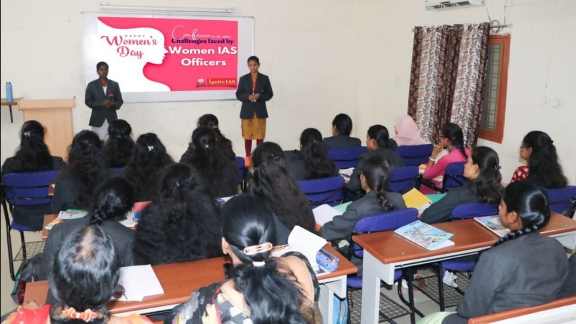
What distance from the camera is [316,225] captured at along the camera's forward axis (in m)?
3.09

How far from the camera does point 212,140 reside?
399 cm

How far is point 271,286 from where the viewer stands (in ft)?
4.90

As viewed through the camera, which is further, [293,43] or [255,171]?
[293,43]

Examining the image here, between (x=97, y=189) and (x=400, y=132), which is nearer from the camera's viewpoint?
(x=97, y=189)

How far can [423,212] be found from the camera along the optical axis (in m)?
3.38

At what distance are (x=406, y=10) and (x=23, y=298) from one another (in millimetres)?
6710

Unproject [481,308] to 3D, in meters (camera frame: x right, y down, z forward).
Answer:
(0.82, 0.62, 2.13)

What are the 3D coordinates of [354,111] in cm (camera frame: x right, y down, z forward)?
(111, -85, 848)

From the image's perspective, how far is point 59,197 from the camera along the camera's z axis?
334 cm

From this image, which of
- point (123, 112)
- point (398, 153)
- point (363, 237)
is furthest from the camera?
point (123, 112)

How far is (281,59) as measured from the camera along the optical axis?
7781 mm

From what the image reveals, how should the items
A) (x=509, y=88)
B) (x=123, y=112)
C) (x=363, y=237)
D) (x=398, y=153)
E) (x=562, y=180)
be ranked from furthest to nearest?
(x=123, y=112), (x=509, y=88), (x=398, y=153), (x=562, y=180), (x=363, y=237)

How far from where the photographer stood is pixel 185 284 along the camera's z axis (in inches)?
87.6

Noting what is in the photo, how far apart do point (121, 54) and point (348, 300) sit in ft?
17.1

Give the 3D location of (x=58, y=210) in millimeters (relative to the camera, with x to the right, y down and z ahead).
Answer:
(-1537, 326, 3383)

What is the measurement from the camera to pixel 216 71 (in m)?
7.45

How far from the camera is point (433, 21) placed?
695 centimetres

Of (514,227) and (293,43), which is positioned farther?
(293,43)

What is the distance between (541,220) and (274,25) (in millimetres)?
6033

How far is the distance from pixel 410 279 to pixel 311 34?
553 cm

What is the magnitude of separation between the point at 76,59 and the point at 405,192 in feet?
15.7

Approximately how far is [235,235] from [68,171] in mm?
2226
